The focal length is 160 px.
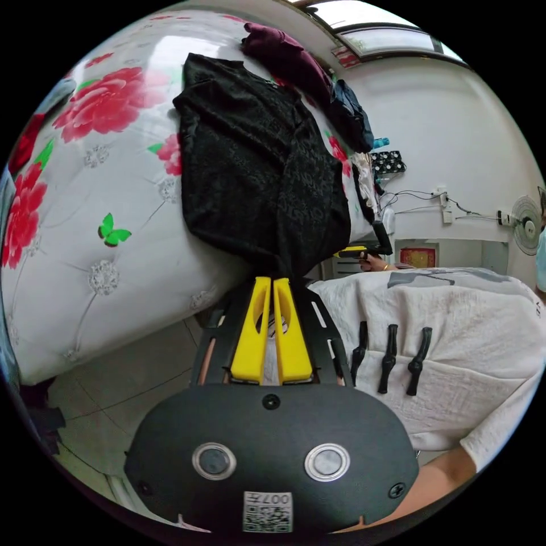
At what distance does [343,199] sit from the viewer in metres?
0.472

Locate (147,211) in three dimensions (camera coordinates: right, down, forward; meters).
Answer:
(-0.144, -0.074, 0.135)

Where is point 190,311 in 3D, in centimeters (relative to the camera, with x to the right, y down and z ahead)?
(-11.3, 4.5, 19.4)

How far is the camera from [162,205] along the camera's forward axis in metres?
0.147

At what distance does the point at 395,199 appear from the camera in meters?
1.172

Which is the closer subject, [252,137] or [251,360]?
[251,360]

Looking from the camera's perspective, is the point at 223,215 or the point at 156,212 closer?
the point at 156,212

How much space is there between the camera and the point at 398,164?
98.6cm

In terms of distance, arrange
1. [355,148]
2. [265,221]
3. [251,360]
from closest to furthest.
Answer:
[251,360]
[265,221]
[355,148]

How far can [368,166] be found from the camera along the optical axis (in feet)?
2.217

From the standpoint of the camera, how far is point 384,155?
1021 millimetres

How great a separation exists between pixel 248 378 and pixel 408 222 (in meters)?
1.797

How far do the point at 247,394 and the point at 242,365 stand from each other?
16 mm

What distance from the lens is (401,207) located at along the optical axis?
45.90 inches

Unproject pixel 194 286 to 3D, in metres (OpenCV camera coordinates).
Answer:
(-0.101, 0.011, 0.186)

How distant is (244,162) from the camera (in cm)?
21.8

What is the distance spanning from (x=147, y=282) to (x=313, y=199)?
36.3 cm

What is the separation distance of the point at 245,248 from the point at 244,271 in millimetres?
40

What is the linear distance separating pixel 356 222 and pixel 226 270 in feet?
2.080

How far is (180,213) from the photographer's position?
0.163 m

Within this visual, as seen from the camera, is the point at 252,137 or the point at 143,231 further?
the point at 252,137

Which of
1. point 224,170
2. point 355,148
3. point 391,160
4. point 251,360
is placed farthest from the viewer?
point 391,160

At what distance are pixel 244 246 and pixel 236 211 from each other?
54 mm
